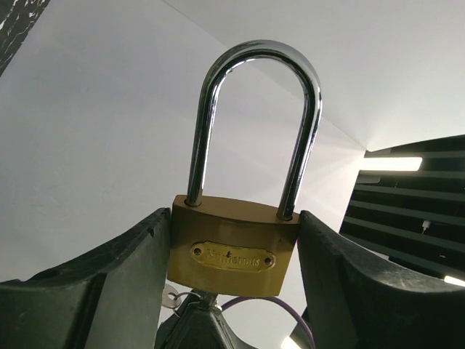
how far away is the steel shackle located at (x=258, y=49) from the camera in this shot
Options: 0.222 meters | 0.057 meters | 0.112 meters
=> 0.112 meters
I'm wondering whether the brass padlock located at (x=234, y=236) is less wide than 0.06 meters.
Options: Yes | No
=> Yes
Give the true size of the brass padlock located at (x=234, y=236) along its longest axis.
Options: 0.048 meters | 0.104 meters | 0.071 meters
=> 0.104 meters
Camera distance of the brass padlock located at (x=234, y=236)?
Options: 0.071 meters | 0.131 meters
=> 0.131 meters
